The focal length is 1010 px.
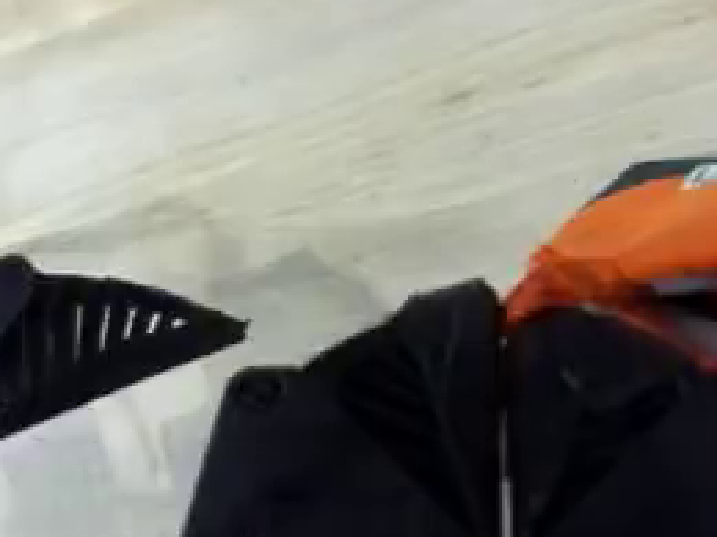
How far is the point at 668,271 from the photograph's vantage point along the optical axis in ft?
0.80

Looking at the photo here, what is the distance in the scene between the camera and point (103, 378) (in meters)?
0.30

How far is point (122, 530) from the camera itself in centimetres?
44.0

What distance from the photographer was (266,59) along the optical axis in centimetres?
42.1

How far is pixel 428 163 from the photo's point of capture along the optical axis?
375 mm

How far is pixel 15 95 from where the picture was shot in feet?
1.64

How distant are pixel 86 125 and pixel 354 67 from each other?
14.2 cm

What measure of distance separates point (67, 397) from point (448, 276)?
138 millimetres

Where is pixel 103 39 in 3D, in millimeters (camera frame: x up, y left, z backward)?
(104, 113, -472)

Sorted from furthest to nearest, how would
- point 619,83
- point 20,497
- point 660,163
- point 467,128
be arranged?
point 20,497 > point 467,128 > point 619,83 > point 660,163

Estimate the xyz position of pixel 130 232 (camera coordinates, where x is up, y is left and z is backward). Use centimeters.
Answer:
(1.6, 9.6, -45.2)

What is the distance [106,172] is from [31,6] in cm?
9.8

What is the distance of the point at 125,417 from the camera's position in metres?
0.45

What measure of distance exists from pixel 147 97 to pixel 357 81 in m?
0.11

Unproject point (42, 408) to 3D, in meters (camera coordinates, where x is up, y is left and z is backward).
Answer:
(-0.038, 0.085, -0.292)

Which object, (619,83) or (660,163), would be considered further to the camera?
(619,83)

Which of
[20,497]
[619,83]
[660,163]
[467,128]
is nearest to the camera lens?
[660,163]

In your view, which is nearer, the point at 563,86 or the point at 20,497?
the point at 563,86

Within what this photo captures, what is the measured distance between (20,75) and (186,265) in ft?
0.46

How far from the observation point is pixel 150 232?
44.6 cm

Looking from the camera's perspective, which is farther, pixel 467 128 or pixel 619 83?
pixel 467 128

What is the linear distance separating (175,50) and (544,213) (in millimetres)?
189

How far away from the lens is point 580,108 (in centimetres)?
34.4
